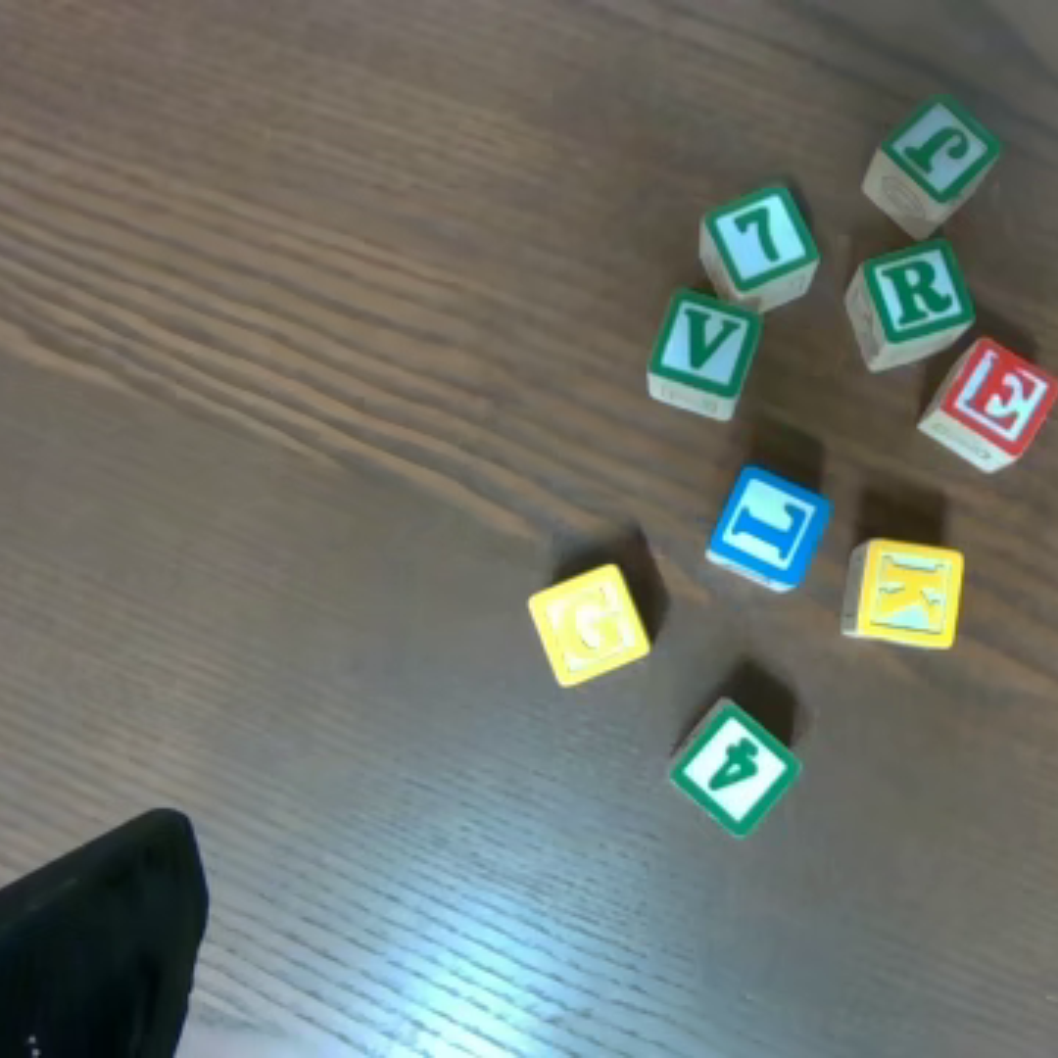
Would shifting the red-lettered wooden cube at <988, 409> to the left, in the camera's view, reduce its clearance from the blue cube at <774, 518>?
yes
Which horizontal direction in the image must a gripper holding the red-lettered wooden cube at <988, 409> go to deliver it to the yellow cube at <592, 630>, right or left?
left
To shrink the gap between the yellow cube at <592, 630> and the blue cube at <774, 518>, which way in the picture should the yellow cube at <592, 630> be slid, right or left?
right
